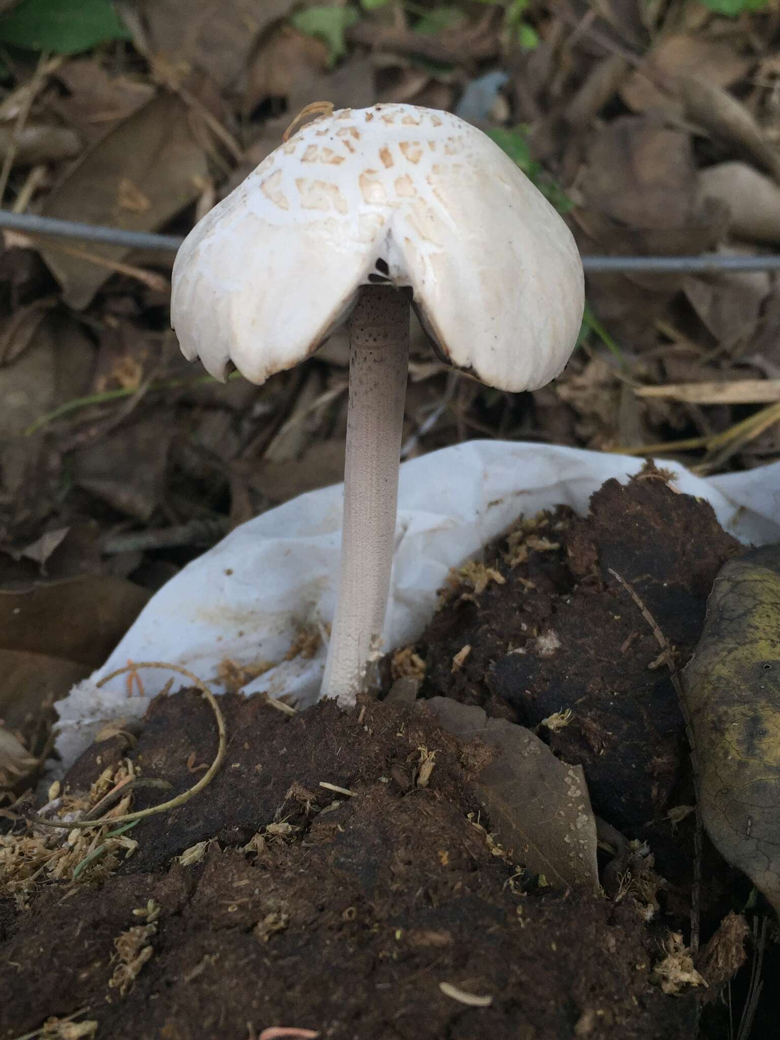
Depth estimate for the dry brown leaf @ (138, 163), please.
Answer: about 41.0 cm
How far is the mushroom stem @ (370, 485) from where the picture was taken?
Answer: about 25.9 cm
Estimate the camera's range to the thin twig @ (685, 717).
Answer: about 25.0 cm
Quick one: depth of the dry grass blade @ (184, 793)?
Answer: about 25.8 cm
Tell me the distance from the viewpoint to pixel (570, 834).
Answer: about 24.2 cm
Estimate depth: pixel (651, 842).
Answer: about 25.4 cm
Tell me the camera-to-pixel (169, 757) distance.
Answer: about 27.3 cm
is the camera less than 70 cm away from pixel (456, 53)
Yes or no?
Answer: yes
